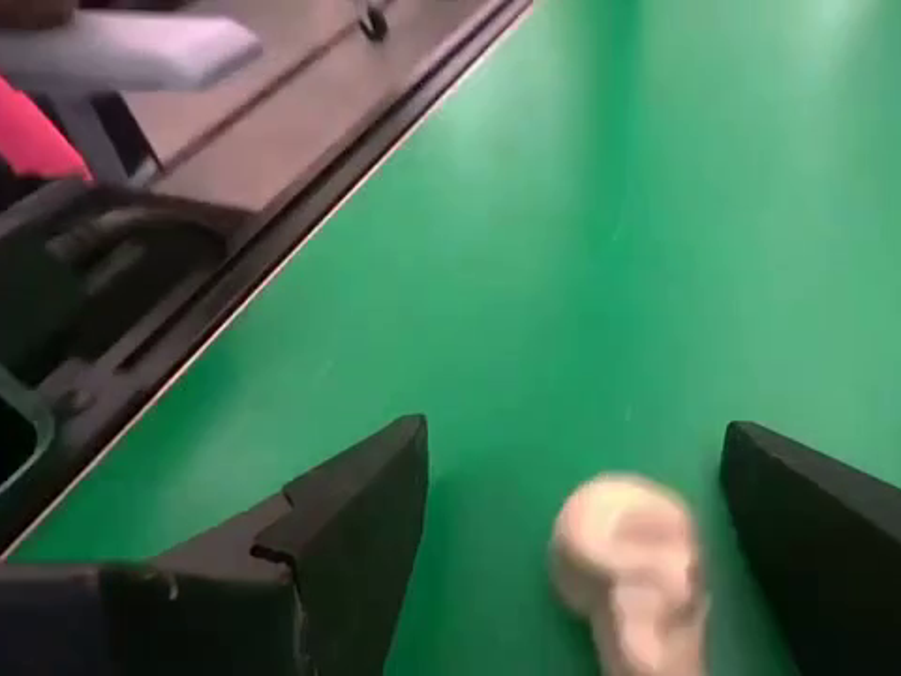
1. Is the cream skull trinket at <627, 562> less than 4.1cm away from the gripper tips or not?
yes
